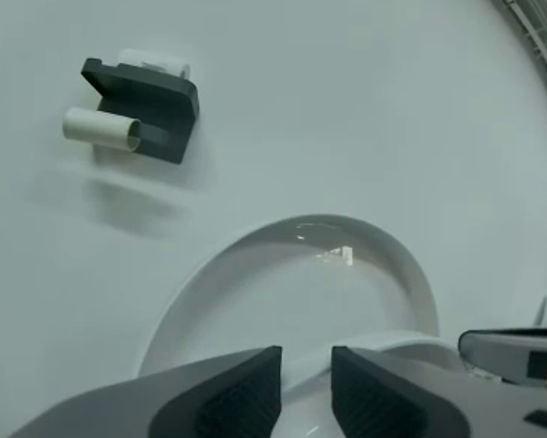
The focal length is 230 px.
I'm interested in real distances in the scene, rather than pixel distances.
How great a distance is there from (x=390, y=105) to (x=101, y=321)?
2.343 feet

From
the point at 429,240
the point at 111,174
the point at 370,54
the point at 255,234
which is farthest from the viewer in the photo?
the point at 429,240

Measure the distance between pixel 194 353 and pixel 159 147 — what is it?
0.983 ft

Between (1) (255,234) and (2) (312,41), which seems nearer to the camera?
(1) (255,234)

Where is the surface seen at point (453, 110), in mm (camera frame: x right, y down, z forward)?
(503, -329, 505)

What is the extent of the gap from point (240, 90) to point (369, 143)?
0.886ft

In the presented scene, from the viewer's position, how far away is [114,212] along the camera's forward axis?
332 millimetres

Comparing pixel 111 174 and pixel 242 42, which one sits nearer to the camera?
pixel 111 174

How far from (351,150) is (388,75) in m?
0.23

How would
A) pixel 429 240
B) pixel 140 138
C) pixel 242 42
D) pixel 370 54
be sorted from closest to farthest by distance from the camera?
pixel 140 138
pixel 242 42
pixel 370 54
pixel 429 240

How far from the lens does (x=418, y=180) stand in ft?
1.55

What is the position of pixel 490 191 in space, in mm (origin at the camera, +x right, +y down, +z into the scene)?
(723, -112, 563)

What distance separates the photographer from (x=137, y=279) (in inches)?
13.46

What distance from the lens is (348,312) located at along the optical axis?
0.22m

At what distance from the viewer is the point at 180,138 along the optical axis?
34.5cm

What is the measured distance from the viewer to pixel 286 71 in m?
0.39

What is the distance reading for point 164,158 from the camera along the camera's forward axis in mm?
345

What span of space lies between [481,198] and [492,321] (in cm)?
54.6

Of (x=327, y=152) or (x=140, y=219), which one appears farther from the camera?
(x=327, y=152)

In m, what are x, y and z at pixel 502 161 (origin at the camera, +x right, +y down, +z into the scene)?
(0.835, -0.240, 0.587)

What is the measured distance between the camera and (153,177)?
346 millimetres

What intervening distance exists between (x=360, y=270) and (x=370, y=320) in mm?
62

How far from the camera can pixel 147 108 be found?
1.030 feet
